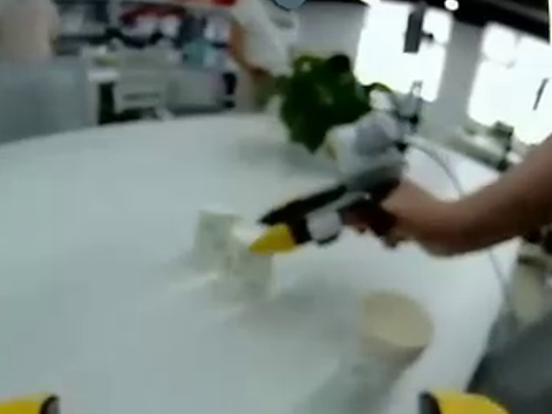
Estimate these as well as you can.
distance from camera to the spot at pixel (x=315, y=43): 6.13 meters
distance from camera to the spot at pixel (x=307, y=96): 0.85 meters
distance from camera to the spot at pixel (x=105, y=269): 0.42 meters
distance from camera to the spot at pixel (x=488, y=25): 4.07 meters
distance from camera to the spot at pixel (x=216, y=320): 0.38 meters
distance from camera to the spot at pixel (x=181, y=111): 2.43 meters
